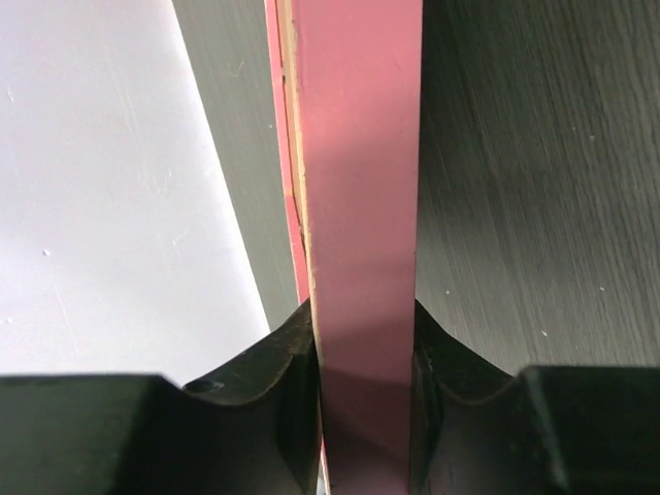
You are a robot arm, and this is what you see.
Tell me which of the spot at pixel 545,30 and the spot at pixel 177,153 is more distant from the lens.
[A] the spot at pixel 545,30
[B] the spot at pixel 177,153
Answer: B
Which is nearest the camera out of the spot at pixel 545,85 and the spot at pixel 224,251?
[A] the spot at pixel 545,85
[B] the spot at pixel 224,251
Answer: A
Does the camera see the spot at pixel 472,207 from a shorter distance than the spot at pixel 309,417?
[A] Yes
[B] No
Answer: B
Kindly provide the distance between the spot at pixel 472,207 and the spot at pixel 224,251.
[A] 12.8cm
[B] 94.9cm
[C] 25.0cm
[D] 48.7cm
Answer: D
